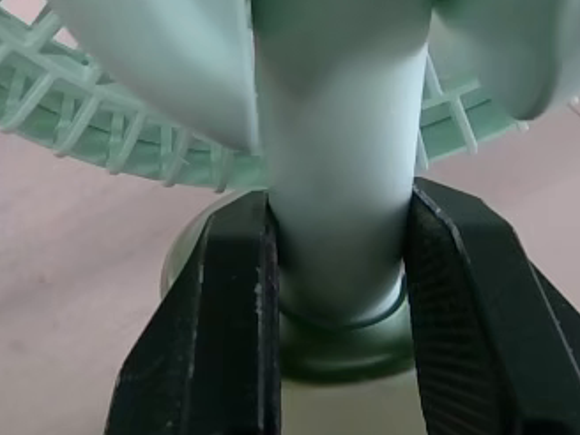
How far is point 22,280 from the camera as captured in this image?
0.231 meters

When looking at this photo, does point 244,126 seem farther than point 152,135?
No

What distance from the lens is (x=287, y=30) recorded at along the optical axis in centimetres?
6.2

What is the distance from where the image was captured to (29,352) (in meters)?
0.216

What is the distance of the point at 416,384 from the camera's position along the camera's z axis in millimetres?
93

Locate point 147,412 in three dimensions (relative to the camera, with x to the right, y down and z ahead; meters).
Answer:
(-0.012, 0.017, 0.063)

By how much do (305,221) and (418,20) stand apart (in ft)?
0.093

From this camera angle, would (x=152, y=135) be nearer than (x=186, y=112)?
No

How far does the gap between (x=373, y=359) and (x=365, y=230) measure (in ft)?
0.062

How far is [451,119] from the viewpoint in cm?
10.5

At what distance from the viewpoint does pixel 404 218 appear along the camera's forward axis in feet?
0.283

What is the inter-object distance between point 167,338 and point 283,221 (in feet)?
0.076

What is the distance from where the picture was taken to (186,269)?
0.232 feet

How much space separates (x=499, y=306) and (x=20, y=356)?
183 millimetres

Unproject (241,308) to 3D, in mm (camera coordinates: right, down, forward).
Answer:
(-5, 8, 66)

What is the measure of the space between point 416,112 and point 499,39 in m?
0.017

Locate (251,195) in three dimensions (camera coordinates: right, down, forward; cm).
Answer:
(-0.5, -0.3, 8.9)

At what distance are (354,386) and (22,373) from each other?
5.97 inches

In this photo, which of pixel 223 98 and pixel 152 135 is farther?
pixel 152 135

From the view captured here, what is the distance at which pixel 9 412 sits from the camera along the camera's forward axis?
0.205m

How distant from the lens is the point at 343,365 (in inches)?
3.59
